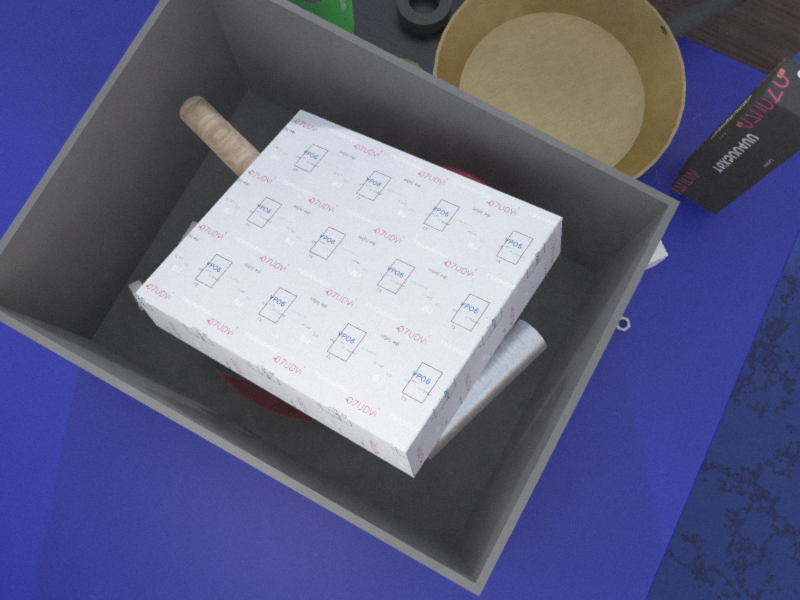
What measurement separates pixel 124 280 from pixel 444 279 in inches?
14.75

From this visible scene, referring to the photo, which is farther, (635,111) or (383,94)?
(635,111)

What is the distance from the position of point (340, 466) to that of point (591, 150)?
390 millimetres

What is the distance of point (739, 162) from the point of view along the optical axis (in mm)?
694

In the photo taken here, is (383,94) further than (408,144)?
No

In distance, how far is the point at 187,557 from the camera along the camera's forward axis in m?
0.741

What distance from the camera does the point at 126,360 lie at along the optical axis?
0.767 meters

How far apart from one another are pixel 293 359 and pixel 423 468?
0.272 m

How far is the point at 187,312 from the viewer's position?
0.552 m

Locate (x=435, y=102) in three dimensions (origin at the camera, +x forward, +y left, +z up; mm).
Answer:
(617, -27, 149)

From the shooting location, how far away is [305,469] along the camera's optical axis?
26.43 inches

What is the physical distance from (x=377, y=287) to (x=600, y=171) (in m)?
0.181

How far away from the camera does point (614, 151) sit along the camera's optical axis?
2.651ft

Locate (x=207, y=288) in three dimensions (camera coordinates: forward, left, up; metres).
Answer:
(0.561, 0.132, 0.008)

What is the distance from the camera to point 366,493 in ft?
2.453

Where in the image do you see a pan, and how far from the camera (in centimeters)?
(578, 69), 82.4 centimeters

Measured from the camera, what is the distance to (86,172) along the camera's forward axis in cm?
61.6

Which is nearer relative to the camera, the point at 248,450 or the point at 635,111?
the point at 248,450
